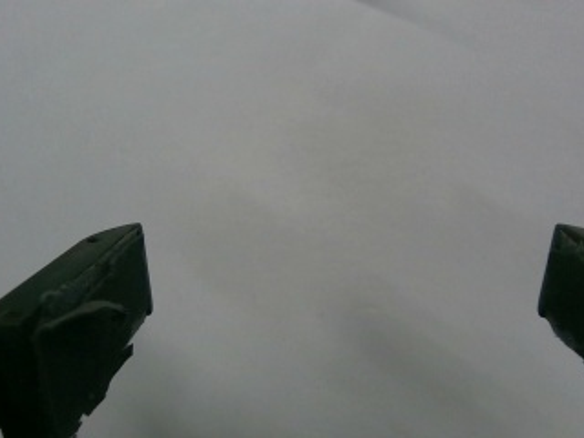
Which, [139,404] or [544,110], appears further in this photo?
[544,110]

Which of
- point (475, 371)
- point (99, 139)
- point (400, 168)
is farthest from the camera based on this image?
point (99, 139)

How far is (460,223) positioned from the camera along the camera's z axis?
167 millimetres

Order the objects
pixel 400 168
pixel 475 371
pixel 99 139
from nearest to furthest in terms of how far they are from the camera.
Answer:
pixel 475 371
pixel 400 168
pixel 99 139

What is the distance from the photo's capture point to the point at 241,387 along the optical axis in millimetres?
150

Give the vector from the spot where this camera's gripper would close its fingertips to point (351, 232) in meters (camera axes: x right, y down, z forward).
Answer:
(0.013, -0.001, 0.058)

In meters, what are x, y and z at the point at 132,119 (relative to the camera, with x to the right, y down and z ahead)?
(-0.081, -0.051, 0.204)

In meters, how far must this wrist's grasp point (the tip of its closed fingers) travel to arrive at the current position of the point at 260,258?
0.06

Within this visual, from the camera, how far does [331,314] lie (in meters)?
0.16

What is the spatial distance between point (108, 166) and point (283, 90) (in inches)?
3.71

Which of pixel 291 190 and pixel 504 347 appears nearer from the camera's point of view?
pixel 504 347

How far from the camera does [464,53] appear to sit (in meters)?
0.20

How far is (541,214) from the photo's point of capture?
16.5 cm

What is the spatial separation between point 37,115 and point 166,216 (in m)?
0.10

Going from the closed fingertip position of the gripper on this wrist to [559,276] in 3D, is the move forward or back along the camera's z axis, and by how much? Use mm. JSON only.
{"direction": "back", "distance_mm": 33}

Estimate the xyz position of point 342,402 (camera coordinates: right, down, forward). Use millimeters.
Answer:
(19, 68, 145)

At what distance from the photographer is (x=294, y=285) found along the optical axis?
16.3cm

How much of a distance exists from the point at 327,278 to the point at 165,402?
7.8cm

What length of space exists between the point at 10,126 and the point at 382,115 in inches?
7.55

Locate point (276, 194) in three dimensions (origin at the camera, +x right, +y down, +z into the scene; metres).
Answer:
(-0.007, -0.011, 0.180)

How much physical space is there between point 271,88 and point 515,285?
5.73 inches

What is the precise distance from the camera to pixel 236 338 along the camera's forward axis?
15.8 centimetres

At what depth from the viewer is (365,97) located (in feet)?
0.65

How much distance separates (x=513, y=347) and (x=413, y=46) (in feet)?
0.50

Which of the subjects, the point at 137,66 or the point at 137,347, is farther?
the point at 137,66

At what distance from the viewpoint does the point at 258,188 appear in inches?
7.17

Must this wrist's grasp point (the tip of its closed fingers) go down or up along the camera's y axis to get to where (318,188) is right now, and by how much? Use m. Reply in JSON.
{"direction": "up", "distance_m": 0.020}
